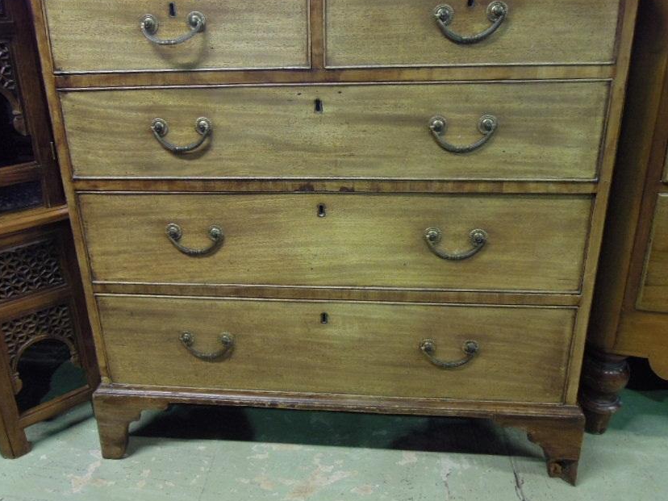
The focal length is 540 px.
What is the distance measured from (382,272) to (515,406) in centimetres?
41

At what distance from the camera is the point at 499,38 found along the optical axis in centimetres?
91

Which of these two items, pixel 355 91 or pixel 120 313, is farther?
pixel 120 313

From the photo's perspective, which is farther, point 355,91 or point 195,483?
point 195,483

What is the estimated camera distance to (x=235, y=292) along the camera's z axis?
3.65 feet

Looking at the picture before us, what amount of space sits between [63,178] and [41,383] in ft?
2.49

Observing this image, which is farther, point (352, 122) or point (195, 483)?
point (195, 483)

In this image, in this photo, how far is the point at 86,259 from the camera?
1.10 m

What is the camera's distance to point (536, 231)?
1.03 meters

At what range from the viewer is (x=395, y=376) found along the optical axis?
1.16 m

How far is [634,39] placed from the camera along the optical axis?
1.07 metres

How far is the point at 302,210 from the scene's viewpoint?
104 cm

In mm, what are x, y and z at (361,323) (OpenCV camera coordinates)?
(56, 148, 1124)

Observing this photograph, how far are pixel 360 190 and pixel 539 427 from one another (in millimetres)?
632

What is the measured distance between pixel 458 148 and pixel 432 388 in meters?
0.51

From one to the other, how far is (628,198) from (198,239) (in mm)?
876

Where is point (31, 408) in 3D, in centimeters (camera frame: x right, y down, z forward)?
(-75, 39, 132)

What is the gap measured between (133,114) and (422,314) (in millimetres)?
680

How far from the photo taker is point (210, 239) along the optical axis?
107cm

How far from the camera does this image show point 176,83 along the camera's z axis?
96cm

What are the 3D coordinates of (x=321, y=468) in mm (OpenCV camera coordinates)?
(-30, 497, 1256)
